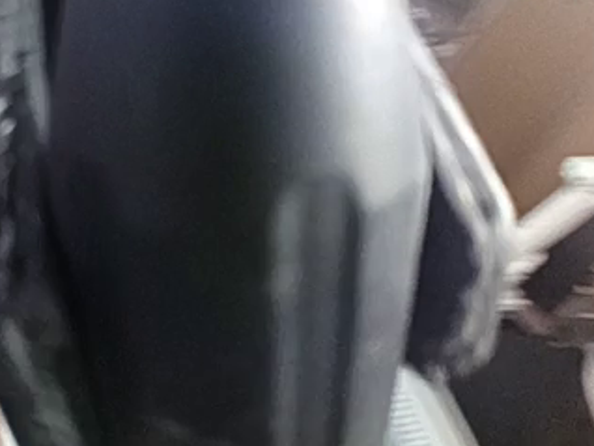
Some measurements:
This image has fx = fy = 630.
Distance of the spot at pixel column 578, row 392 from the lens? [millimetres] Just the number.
967
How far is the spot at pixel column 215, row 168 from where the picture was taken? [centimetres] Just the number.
4.5
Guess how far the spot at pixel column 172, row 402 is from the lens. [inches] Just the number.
2.1
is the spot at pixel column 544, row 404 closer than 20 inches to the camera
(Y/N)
N
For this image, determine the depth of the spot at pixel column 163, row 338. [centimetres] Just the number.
5.1
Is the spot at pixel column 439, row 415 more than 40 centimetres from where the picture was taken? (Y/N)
Y
